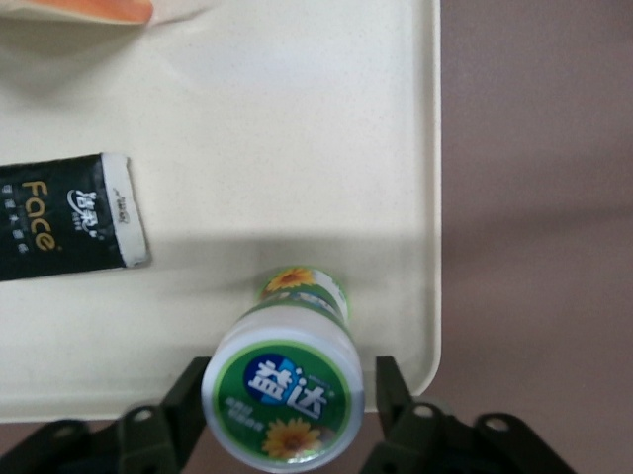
Compute the lateral displacement of the gum at pixel x=281, y=395 from the center of the fingertips.
Left: 3 mm.

In this camera frame, is the tray at pixel x=297, y=118 above or below where the gripper is pointing, i.e. should it move up or down?
A) up
B) down
A)

